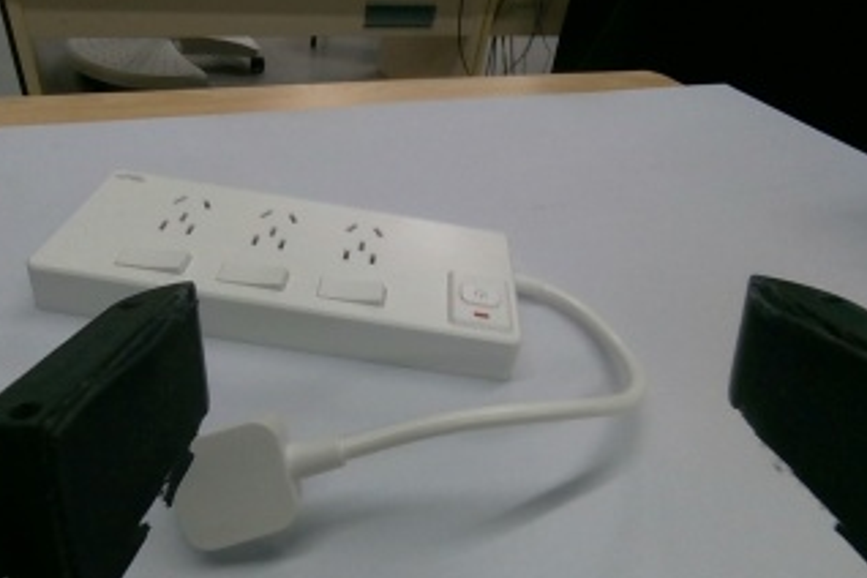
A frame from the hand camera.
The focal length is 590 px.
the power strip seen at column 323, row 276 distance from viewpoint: 270mm
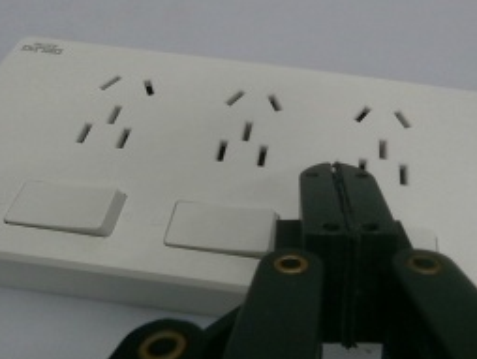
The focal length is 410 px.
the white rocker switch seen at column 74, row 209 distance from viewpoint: 111mm
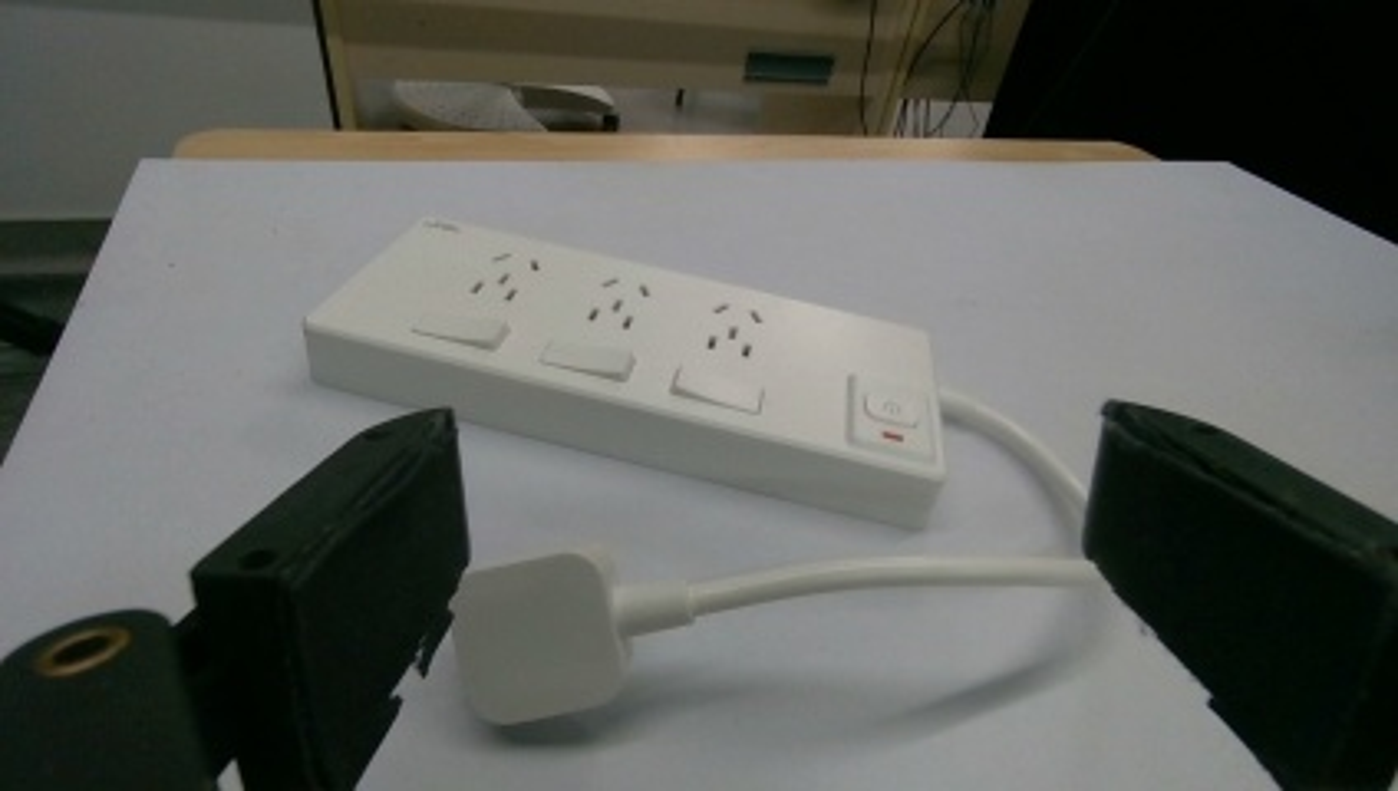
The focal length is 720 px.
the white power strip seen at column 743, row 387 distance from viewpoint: 240mm
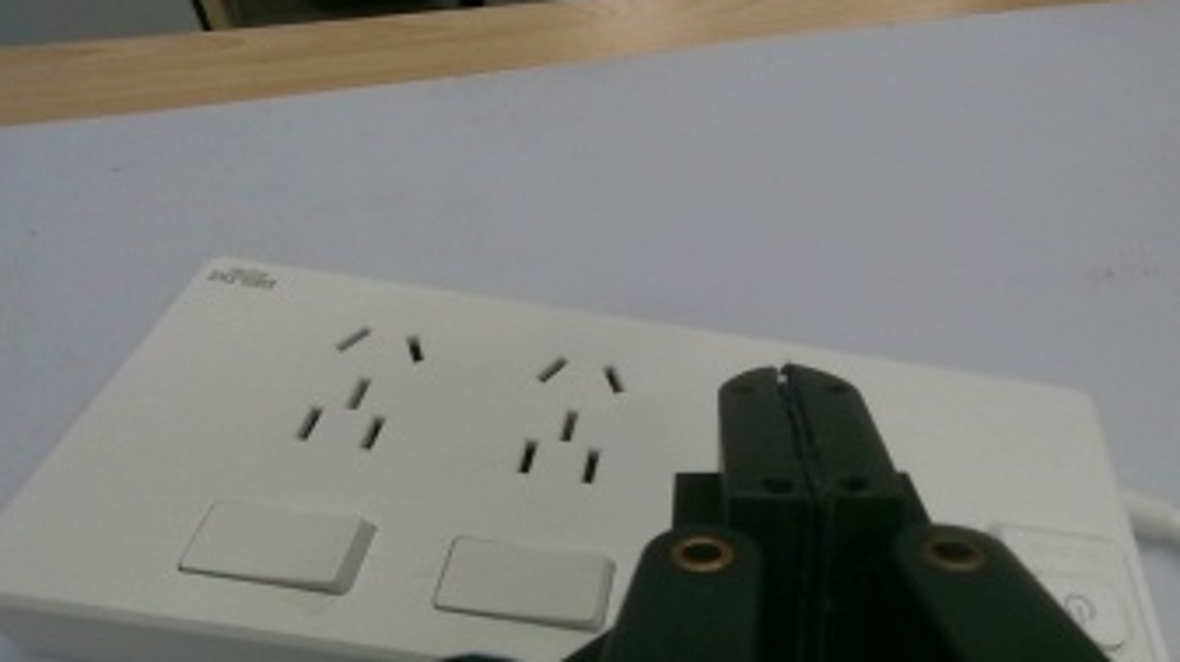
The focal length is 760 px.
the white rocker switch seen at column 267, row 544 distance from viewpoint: 133mm
